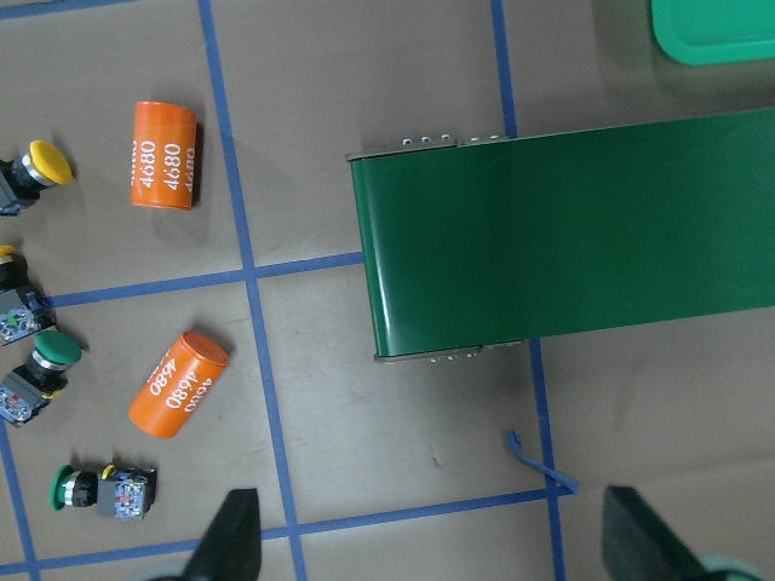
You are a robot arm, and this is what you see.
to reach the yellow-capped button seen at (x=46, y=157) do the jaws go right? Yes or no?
No.

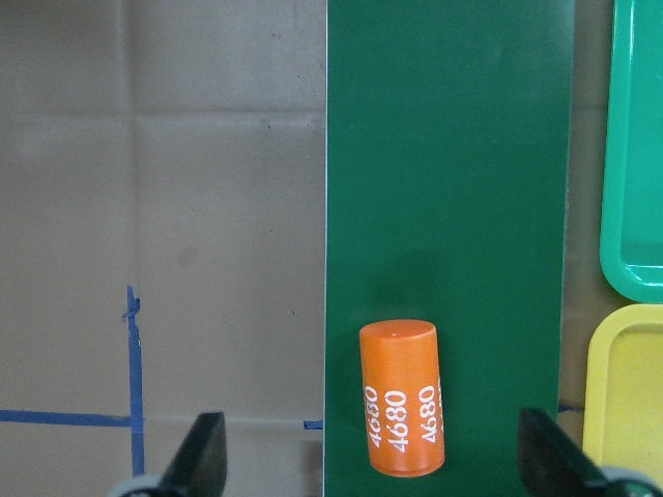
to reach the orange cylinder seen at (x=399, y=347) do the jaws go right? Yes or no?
Yes.

